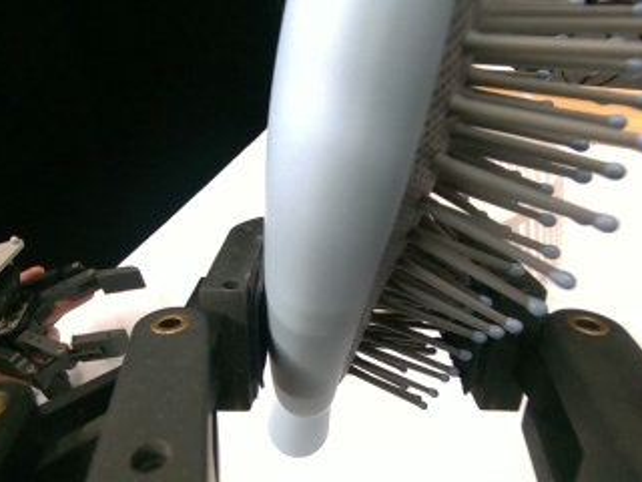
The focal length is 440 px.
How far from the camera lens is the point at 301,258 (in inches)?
2.55

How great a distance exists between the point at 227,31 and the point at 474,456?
1142 millimetres

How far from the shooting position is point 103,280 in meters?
0.40

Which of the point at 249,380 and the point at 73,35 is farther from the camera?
the point at 73,35

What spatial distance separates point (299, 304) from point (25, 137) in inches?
44.06

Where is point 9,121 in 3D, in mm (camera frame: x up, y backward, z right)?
(256, -921, -667)

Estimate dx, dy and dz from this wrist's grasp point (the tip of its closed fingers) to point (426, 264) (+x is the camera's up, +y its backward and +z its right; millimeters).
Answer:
(2, 34, 11)

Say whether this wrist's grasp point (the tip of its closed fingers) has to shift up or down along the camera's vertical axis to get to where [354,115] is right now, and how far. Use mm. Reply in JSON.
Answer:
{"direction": "up", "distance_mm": 21}

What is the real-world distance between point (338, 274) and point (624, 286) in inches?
11.28

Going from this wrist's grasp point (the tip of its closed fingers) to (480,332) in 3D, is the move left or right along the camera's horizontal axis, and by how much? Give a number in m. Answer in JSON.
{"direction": "right", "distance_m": 0.020}

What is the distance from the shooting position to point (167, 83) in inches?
42.53

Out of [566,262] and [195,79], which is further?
[195,79]

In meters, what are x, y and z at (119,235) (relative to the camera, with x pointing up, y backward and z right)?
(0.013, -1.139, -0.530)

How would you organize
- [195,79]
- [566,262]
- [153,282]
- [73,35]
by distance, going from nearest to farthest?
[566,262] < [153,282] < [73,35] < [195,79]

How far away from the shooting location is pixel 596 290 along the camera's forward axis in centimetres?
28.4

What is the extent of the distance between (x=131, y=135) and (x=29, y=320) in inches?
32.48

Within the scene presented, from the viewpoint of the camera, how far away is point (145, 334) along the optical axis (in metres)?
0.07

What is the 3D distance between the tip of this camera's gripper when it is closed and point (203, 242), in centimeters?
41.3

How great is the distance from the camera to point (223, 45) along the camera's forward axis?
1.12 metres

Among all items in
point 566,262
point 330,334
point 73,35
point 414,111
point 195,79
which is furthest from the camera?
point 195,79

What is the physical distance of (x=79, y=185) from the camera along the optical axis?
104.8 cm

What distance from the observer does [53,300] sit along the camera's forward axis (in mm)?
382

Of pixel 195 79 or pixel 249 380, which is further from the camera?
pixel 195 79

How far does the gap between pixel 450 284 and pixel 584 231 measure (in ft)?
0.95

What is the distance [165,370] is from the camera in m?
0.06

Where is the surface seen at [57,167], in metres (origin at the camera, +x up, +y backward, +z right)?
(0.171, -1.008, -0.616)

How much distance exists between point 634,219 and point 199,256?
399 mm
